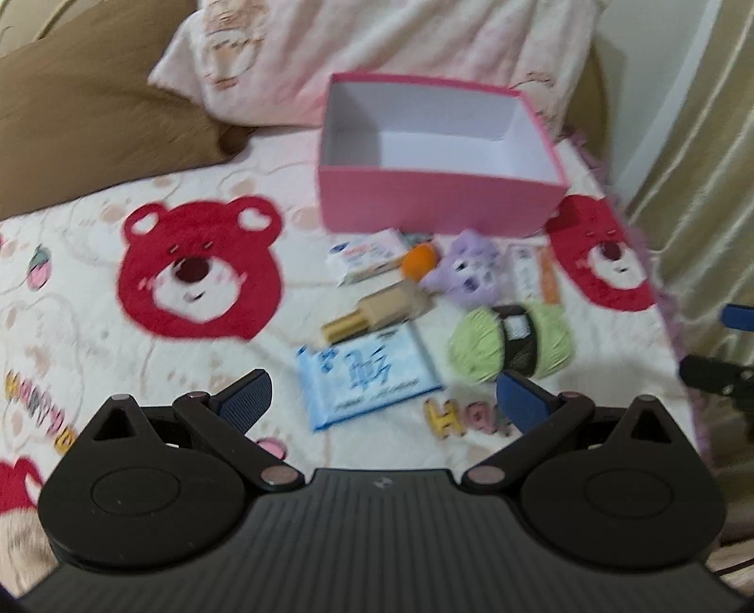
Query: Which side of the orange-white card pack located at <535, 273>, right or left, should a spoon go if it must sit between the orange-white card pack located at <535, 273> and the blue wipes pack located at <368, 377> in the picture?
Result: left
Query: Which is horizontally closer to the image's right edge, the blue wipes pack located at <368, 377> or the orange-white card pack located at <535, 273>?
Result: the orange-white card pack
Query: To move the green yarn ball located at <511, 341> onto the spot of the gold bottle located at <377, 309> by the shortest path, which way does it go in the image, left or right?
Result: left
